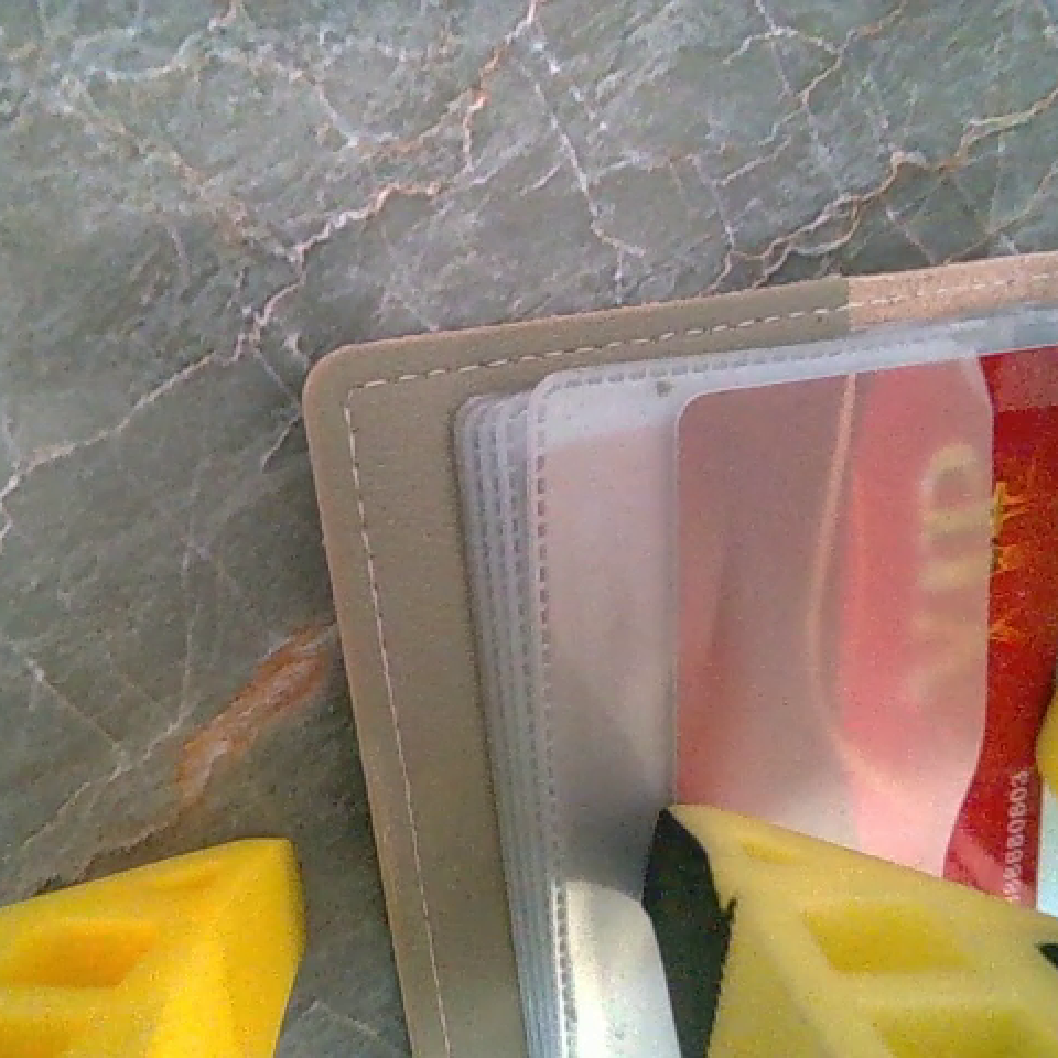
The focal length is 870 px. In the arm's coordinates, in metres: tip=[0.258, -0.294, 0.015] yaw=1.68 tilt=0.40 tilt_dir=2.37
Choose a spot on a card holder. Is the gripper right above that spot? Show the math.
Card holder: at (375, 662)
Where the gripper would land: (464, 835)
Gap right in the picture ≈ -0.009 m
Gap up in the picture ≈ 0.022 m
Picture right, in the arm's axes = (cos(yaw), sin(yaw)) = (cos(1.68), sin(1.68)) = (-0.109, 0.994)
Picture up, in the arm's axes = (-sin(yaw), cos(yaw)) = (-0.994, -0.109)
Move = gap right × picture right + gap up × picture up = -0.009 × (-0.109, 0.994) + 0.022 × (-0.994, -0.109) = (-0.021, -0.011) m
New position = tip + move = (0.258, -0.294) + (-0.021, -0.011) = (0.237, -0.305) m
Distance to move = √((-0.021)² + (-0.011)²) = 0.024 m
Lined up (within 0.02 m)? 0.024 ≥ 0.02, so no
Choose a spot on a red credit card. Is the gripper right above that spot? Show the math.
Red credit card: at (1015, 552)
Where the gripper would land: (464, 835)
Gap right in the picture ≈ 0.066 m
Gap up in the picture ≈ 0.028 m
Picture right, in the arm's axes = (cos(yaw), sin(yaw)) = (cos(1.68), sin(1.68)) = (-0.109, 0.994)
Picture up, in the arm's axes = (-sin(yaw), cos(yaw)) = (-0.994, -0.109)
Move = gap right × picture right + gap up × picture up = 0.066 × (-0.109, 0.994) + 0.028 × (-0.994, -0.109) = (-0.035, 0.063) m
New position = tip + move = (0.258, -0.294) + (-0.035, 0.063) = (0.223, -0.231) m
Distance to move = √((-0.035)² + 0.063²) = 0.072 m
Lined up (within 0.02 m)? 0.072 ≥ 0.02, so no
